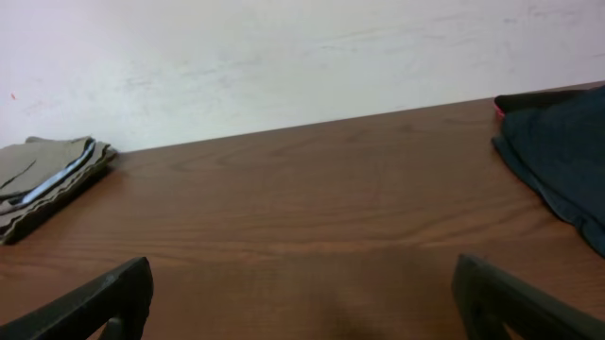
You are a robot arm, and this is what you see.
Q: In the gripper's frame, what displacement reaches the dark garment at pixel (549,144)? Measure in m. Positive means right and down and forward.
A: (0.313, 0.061, 0.292)
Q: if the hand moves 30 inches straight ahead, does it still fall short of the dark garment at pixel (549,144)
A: no
